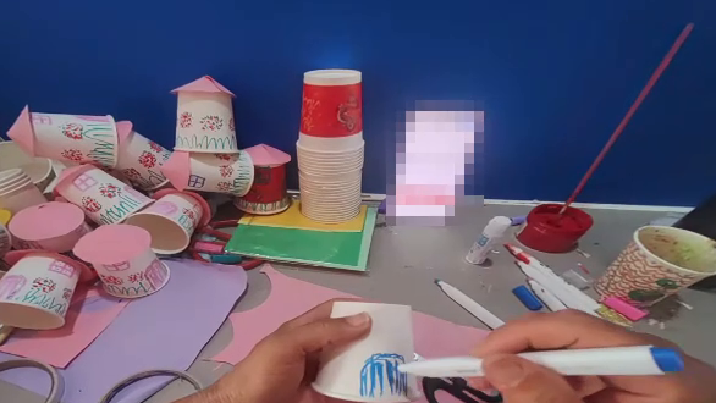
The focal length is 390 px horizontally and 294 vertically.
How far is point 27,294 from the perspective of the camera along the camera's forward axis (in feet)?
0.88

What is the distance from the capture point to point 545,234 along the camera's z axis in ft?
1.52

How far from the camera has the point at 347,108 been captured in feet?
1.33

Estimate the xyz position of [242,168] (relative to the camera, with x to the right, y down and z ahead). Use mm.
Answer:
(-126, -47, 429)

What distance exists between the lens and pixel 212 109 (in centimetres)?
39.8

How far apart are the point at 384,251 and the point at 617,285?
0.22 meters

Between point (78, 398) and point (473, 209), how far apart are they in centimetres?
49.8

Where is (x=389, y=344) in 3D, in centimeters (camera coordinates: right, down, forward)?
(2.0, 11.6, 22.7)

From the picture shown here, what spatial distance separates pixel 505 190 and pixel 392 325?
31.3 centimetres

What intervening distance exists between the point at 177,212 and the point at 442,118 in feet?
1.01

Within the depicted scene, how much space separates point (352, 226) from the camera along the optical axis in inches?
18.40

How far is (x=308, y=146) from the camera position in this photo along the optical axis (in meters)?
0.43

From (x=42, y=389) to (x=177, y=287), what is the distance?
0.511 ft

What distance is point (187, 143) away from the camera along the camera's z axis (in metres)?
0.39

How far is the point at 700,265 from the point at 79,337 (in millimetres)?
569

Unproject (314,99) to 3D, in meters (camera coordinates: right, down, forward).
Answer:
(-0.044, -0.123, 0.398)

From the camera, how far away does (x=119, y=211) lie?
1.187 ft

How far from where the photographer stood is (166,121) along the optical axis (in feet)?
1.41
